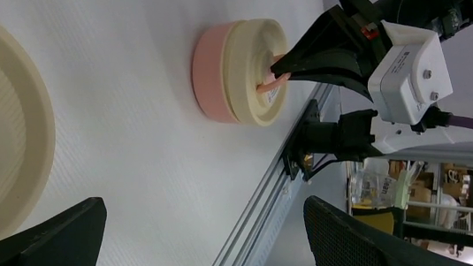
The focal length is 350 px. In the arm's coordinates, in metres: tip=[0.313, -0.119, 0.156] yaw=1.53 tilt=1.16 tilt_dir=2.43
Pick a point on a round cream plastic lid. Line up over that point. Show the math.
Round cream plastic lid: at (258, 41)
Where the gripper would land: (27, 181)
Offset right in the picture ≈ 0.207 m
Offset up in the picture ≈ 0.128 m
Picture right, in the arm's axes = (cos(yaw), sin(yaw)) = (cos(1.53), sin(1.53)) = (0.041, 0.999)
Picture up, in the arm's axes = (-sin(yaw), cos(yaw)) = (-0.999, 0.041)
Move = offset right × picture right + offset up × picture up = 0.207 × (0.041, 0.999) + 0.128 × (-0.999, 0.041) = (-0.119, 0.212) m
Target = tip + move = (0.313, -0.119) + (-0.119, 0.212) = (0.194, 0.093) m
Distance to move = √((-0.119)² + 0.212²) = 0.243 m
Already lined up (within 0.02 m)? 0.243 ≥ 0.02, so no
